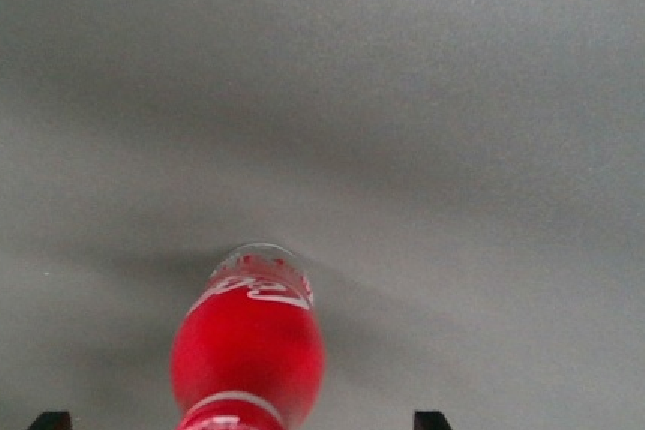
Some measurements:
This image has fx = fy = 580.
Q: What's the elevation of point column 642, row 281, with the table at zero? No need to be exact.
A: 0cm
